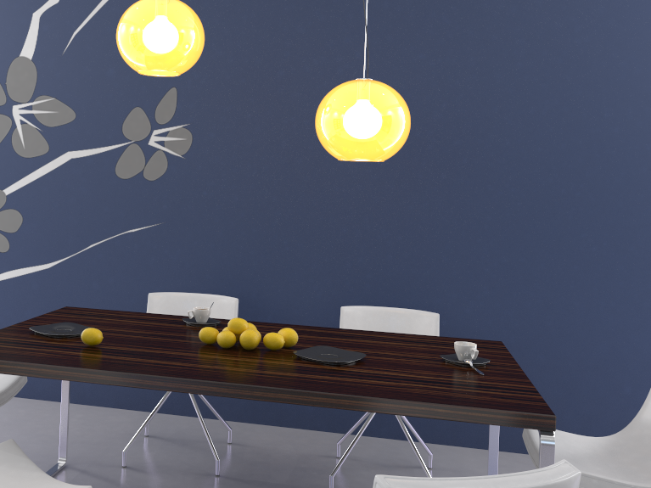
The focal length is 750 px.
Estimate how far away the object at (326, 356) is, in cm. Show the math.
Endpoints: (296, 351), (360, 360)
Actual size ~ 24.2 cm
Apparent size = sqrt((360 - 296)**2 + (360 - 351)**2) = 65 px
Depth = focal length * actual size / apparent size = 750 * 24.2 / 65 = 279.2 cm
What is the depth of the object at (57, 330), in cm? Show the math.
Endpoints: (29, 328), (85, 328)
Actual size ~ 22.9 cm
Apparent size = 85 - 29 = 56 px
Depth = focal length * actual size / apparent size = 750 * 22.9 / 56 = 306.7 cm
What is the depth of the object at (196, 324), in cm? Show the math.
Endpoints: (183, 322), (219, 322)
Actual size ~ 16.7 cm
Apparent size = 219 - 183 = 36 px
Depth = focal length * actual size / apparent size = 750 * 16.7 / 36 = 347.9 cm
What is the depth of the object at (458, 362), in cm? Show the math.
Endpoints: (440, 356), (489, 362)
Actual size ~ 18.6 cm
Apparent size = sqrt((489 - 440)**2 + (362 - 356)**2) = 49 px
Depth = focal length * actual size / apparent size = 750 * 18.6 / 49 = 284.7 cm
